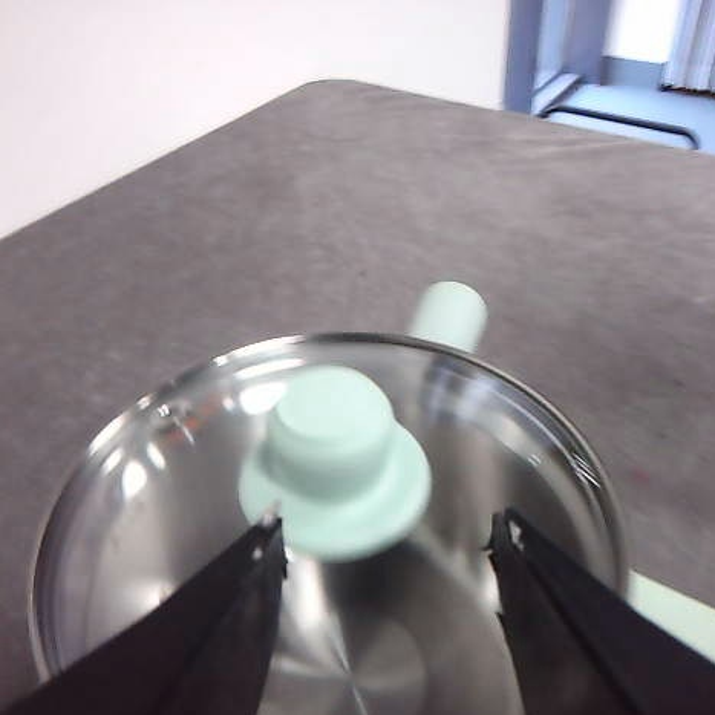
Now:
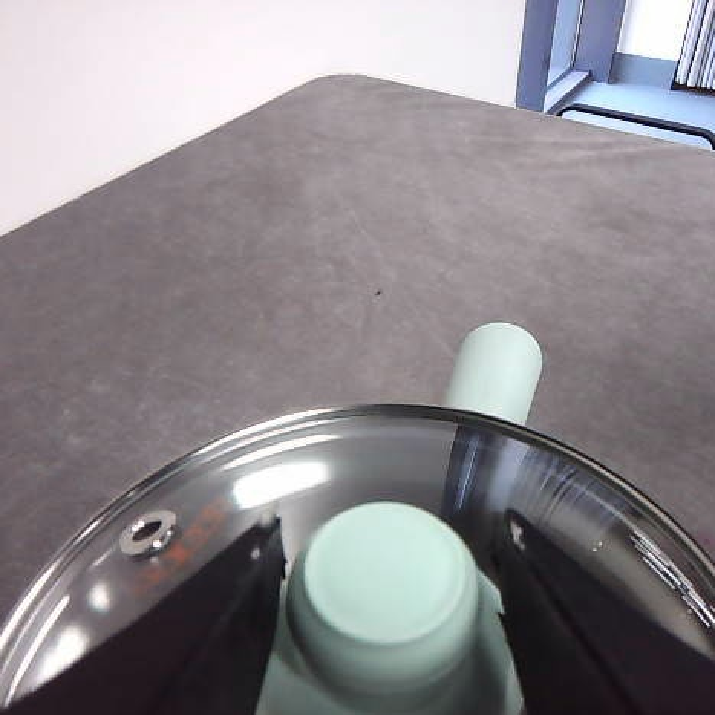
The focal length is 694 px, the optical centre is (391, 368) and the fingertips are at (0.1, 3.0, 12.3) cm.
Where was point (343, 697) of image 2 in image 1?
[304, 488]
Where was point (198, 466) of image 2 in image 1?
[205, 376]
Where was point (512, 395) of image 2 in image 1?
[458, 338]
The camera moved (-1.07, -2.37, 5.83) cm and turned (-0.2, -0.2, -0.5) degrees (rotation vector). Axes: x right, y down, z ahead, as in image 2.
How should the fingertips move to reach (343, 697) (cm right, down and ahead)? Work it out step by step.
In image 1: (304, 488)
Lens distortion: small
With the camera's turn undone = (304, 488) rotated by (0.2, 0.2, 0.5) degrees = (305, 485)
Disparity in y = 485 - 697 = -212 px
Pixels from centre = 485 - 368 = 117 px
Depth = (focal length * move down - pixels from centre * move ahead) / disparity = (694 * (-2.37) - 117 * 5.83) / (-212) = (-1644.78 - 682.11) / (-212) = -2326.89 / (-212) = 11.0 cm
Right of the camera = (x - centre x) * depth / focal length = (343 - 391) * 11.0 / 694 = -0.8 cm
Down from the camera = (y - centre y) * depth / focal length = (697 - 368) * 11.0 / 694 = 5.2 cm
From the fingertips = (right, down, depth) - fingertips = (-0.8, 5.2, 11.0) - (0.1, 3.0, 12.3) = (-0.9, 2.2, -1.3) cm
Between the fingers? maybe
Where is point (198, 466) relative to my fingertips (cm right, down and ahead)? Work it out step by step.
In image 1: (205, 376)
Lens distortion: small
With the camera's turn undone = (205, 376) rotated by (0.2, 0.2, 0.5) degrees = (208, 372)
Disparity in y = 372 - 466 = -94 px
Pixels from centre = 372 - 368 = 4 px
Depth = (focal length * move down - pixels from centre * move ahead) / disparity = (694 * (-2.37) - 4 * 5.83) / (-94) = (-1644.78 - 23.32) / (-94) = -1668.1 / (-94) = 17.7 cm
Right of the camera = (x - centre x) * depth / focal length = (198 - 391) * 17.7 / 694 = -4.9 cm
Down from the camera = (y - centre y) * depth / focal length = (466 - 368) * 17.7 / 694 = 2.5 cm
From the fingertips = (right, down, depth) - fingertips = (-4.9, 2.5, 17.7) - (0.1, 3.0, 12.3) = (-5.0, -0.5, 5.4) cm
Between the fingers? no
